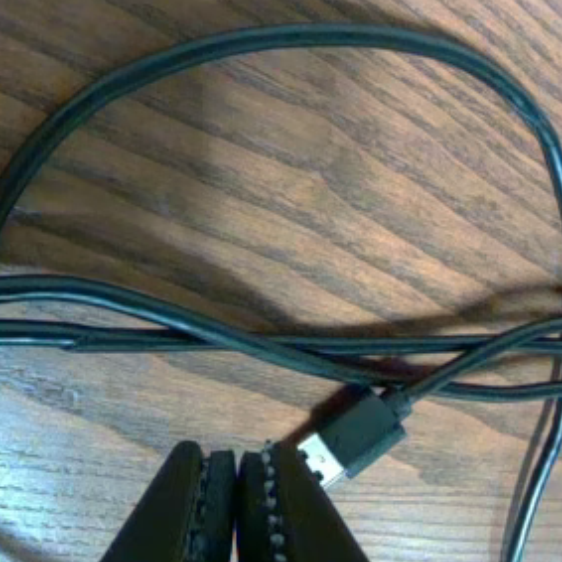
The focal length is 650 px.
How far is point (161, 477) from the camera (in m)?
0.081
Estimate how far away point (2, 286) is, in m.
0.112
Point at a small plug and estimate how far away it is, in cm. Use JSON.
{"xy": [362, 431], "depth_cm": 15.7}
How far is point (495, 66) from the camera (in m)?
0.153
